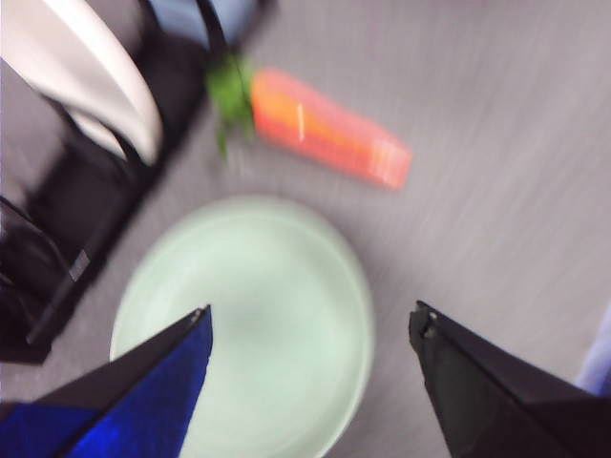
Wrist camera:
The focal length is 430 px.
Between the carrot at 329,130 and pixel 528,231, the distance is 162 millimetres.
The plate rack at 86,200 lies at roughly 413 millimetres from the camera.
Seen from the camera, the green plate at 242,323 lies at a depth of 339 millimetres.
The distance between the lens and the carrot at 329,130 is 340 millimetres.
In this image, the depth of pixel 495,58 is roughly 344 millimetres.
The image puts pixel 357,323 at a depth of 311 millimetres.
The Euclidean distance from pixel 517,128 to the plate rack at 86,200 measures 380 millimetres.
